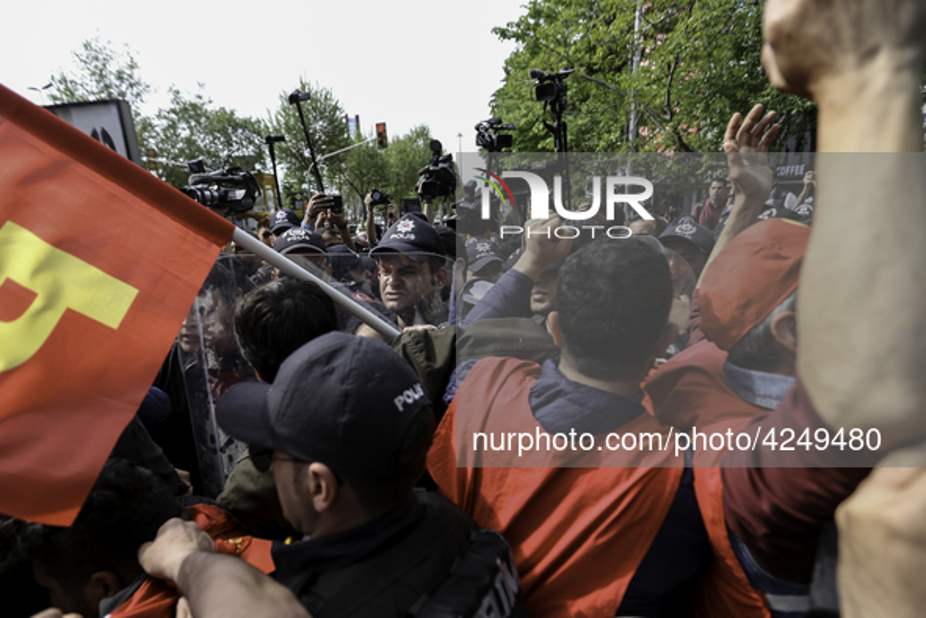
In the comparison between the transparent riot shield seen at 227,361 and the flagpole, the closer to the camera is the flagpole.
The transparent riot shield seen at 227,361 is roughly 0.5 m across.
